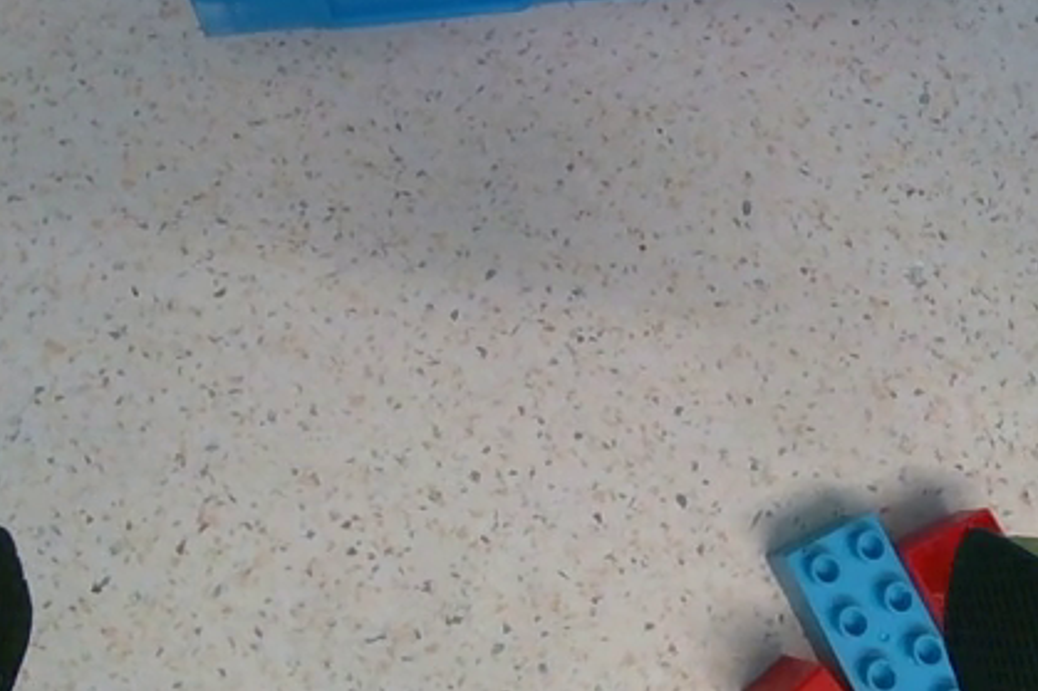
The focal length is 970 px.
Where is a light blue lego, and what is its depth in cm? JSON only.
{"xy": [865, 620], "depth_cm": 27.9}
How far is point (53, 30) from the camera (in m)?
0.355
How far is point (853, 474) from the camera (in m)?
0.315
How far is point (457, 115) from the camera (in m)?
0.351
